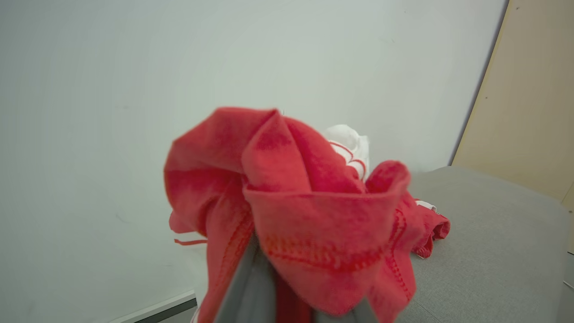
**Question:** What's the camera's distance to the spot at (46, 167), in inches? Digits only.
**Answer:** 14.8

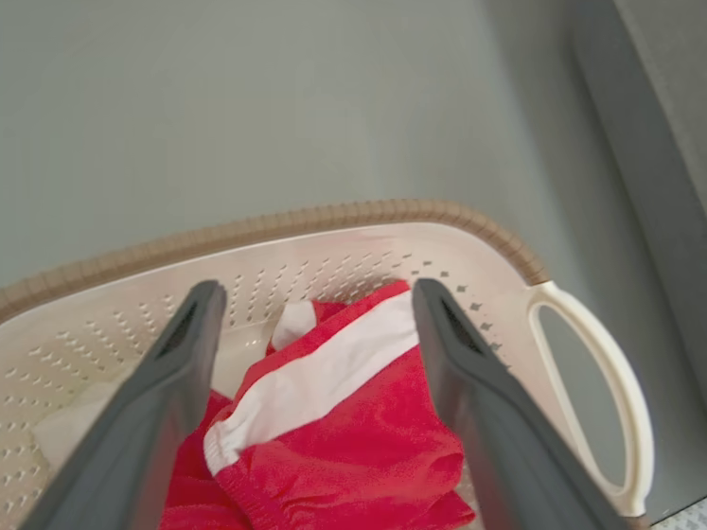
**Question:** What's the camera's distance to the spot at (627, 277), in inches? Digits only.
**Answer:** 18.6

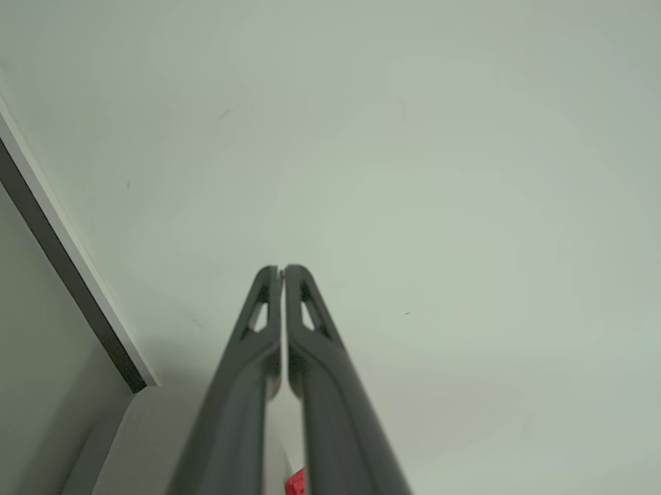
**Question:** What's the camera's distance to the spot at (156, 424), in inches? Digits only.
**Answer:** 24.5

